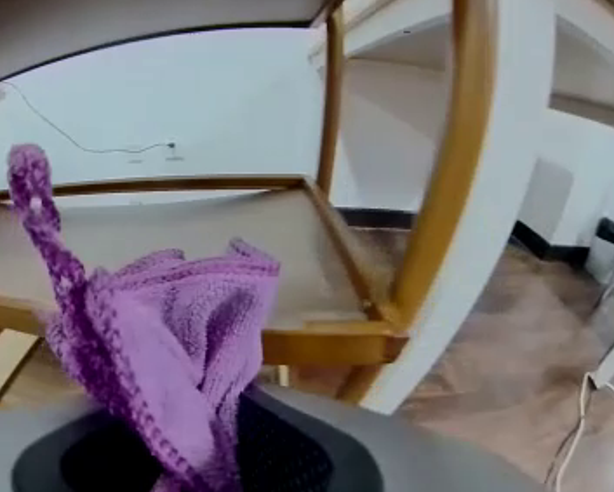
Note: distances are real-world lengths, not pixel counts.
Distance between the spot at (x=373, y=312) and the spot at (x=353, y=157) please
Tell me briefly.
Just about 39.7 in.
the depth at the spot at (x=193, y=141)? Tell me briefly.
About 38.4 in.
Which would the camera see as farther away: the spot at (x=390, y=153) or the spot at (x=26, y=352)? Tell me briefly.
The spot at (x=390, y=153) is deeper.
